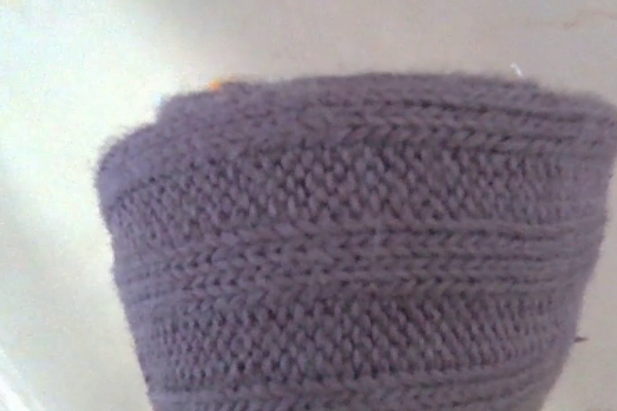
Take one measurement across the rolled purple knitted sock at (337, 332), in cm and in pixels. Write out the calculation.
Actual size ≈ 4.8 cm
Endpoints: (132, 332), (574, 332)
Size in pixels = 574 - 132 = 442 px
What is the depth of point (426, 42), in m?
0.223
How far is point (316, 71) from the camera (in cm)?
21.6
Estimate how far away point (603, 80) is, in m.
0.225
